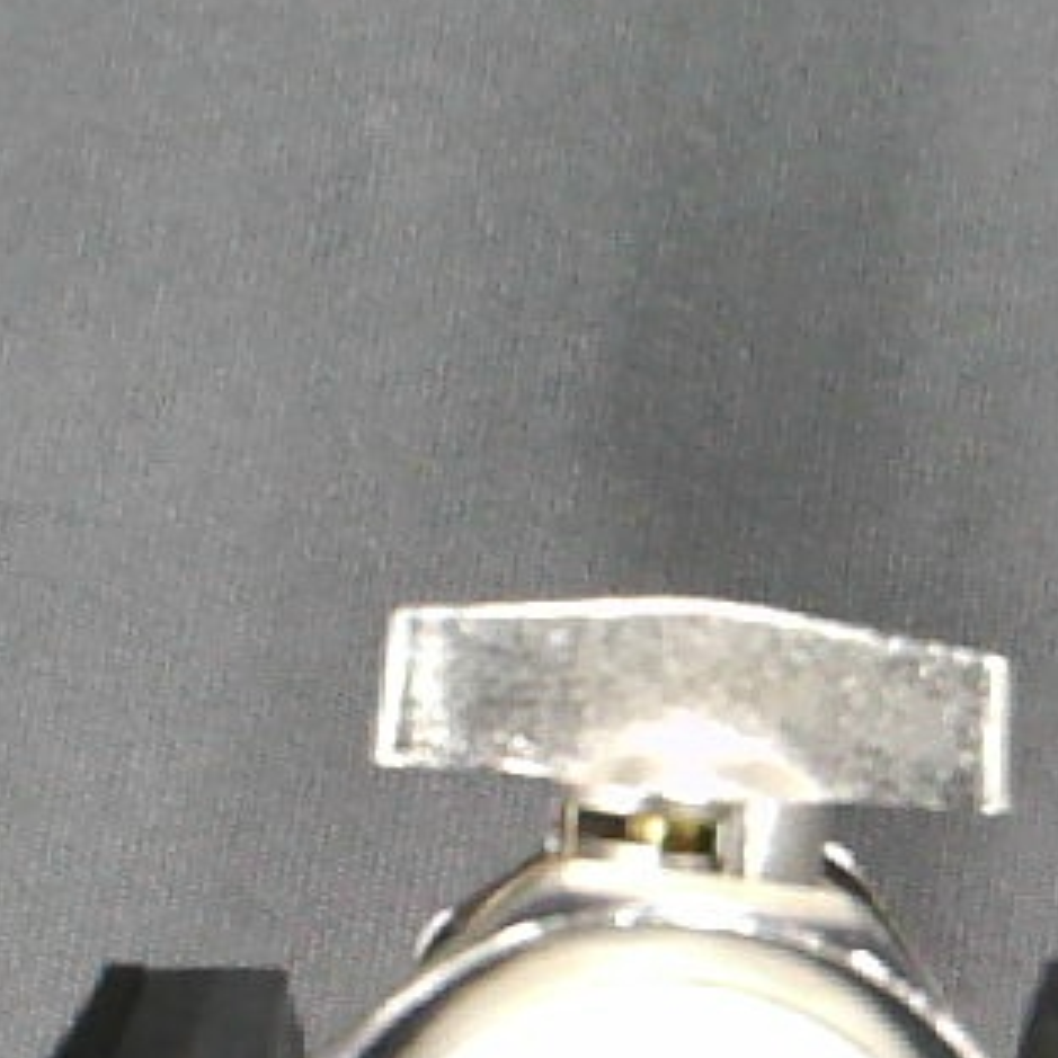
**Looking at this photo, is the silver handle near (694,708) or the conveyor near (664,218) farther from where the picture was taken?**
conveyor

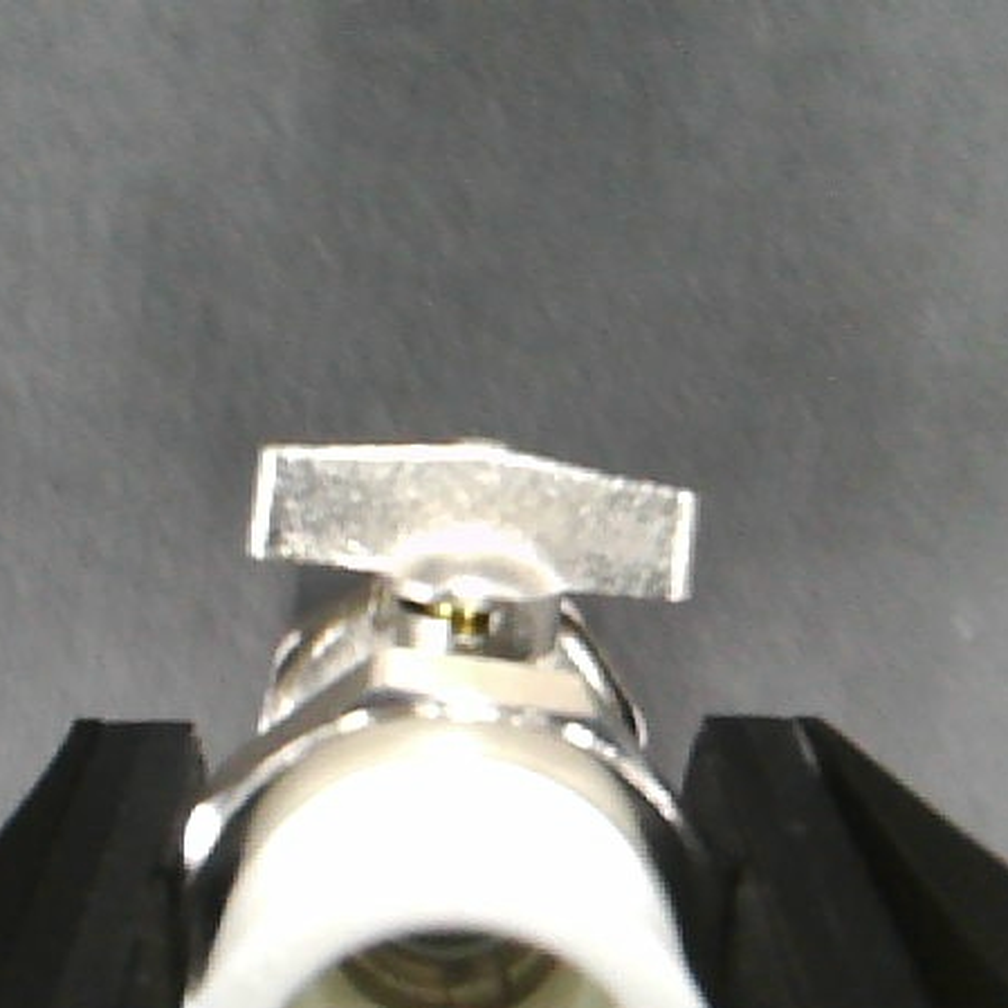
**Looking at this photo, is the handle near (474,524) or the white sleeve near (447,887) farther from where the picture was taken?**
handle

